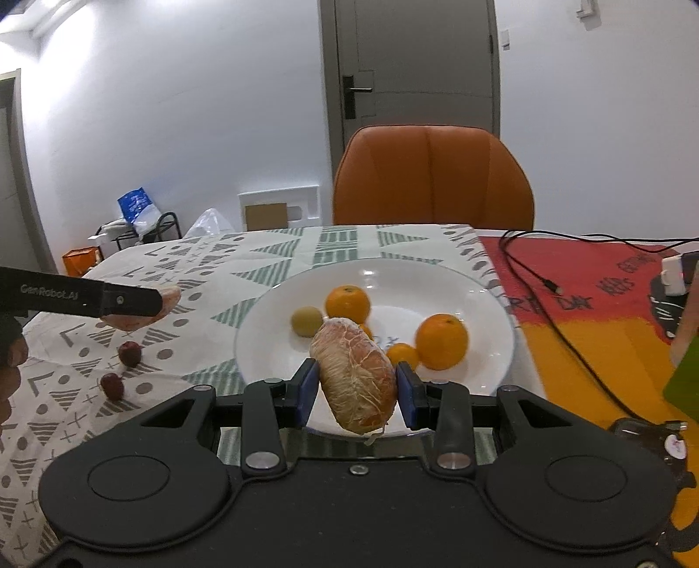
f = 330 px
If we want the brownish-green fruit at x=306, y=320 and the small orange at x=442, y=336 less likely to touch, which way should the brownish-green fruit at x=306, y=320 be nudged sideways in the picture, right or left? Answer: left
Which way would you flick the brownish-green fruit at x=306, y=320, left or right from the camera's view, to shrink its gap to the small orange at x=442, y=336? Answer: right
Bucketing x into two bins where bin 0 is the left half, which does the dark red fruit at x=112, y=385 fall in, column 0 or column 1? Answer: column 0
